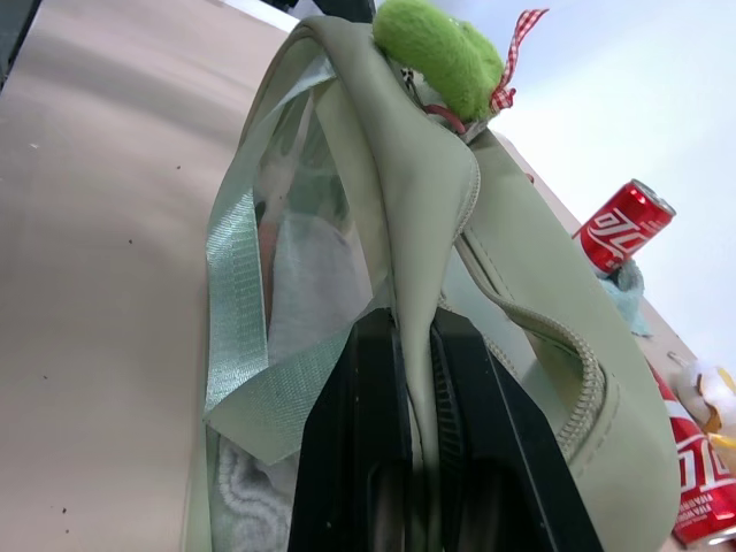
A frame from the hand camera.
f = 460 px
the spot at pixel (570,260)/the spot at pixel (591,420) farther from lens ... The spot at pixel (570,260)
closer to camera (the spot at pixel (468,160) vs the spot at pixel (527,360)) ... The spot at pixel (527,360)
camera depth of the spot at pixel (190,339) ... 0.222 m
